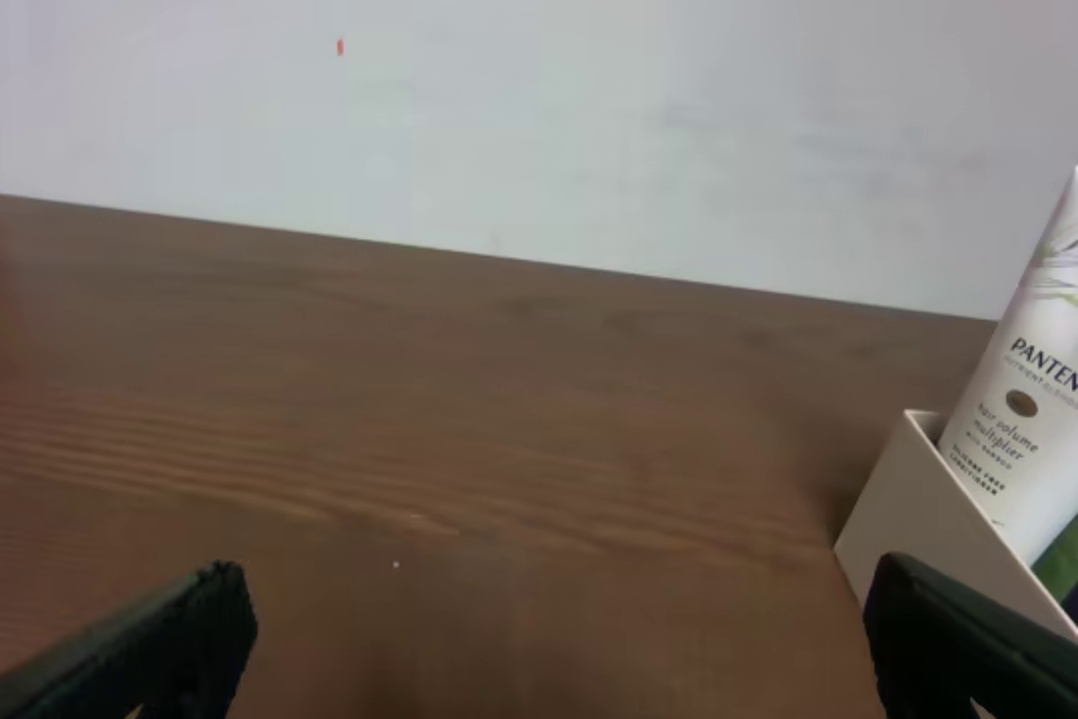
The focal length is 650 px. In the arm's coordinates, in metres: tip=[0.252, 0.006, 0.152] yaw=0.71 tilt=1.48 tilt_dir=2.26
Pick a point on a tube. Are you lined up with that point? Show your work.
Tube: at (1071, 380)
Where the gripper would land if lowered vertically: below the picture
Gap right in the picture ≈ 0.186 m
Gap up in the picture ≈ 0.121 m
Picture right, in the arm's axes = (cos(yaw), sin(yaw)) = (cos(0.71), sin(0.71)) = (0.758, 0.652)
Picture up, in the arm's axes = (-sin(yaw), cos(yaw)) = (-0.652, 0.758)
Move = gap right * picture right + gap up * picture up = 0.186 * (0.758, 0.652) + 0.121 * (-0.652, 0.758) = (0.062, 0.213) m
Target = tip + move = (0.252, 0.006) + (0.062, 0.213) = (0.314, 0.219) m
Distance to move = sqrt(0.062^2 + 0.213^2) = 0.222 m
Lined up (within 0.02 m)? 0.222 >= 0.02, so no
